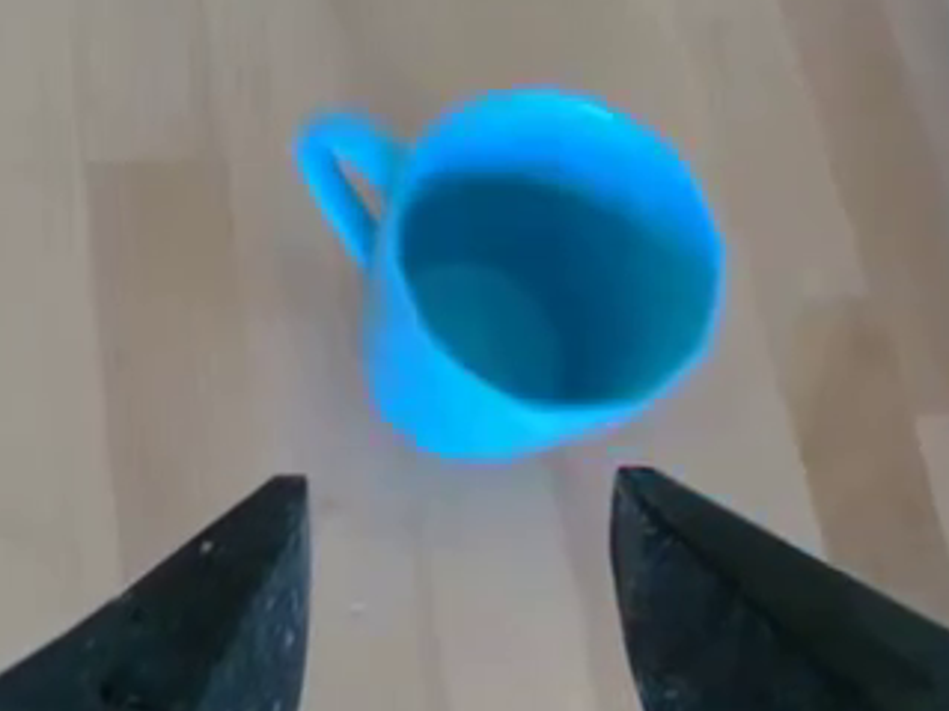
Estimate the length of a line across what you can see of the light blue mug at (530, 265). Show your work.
Real size ≈ 8.8 cm
Edges: (477, 98), (583, 433)
Size in the image = √((583 − 477)² + (433 − 98)²) = 351 px
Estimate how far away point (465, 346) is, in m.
0.333
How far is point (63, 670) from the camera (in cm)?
6.4
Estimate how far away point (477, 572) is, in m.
0.312
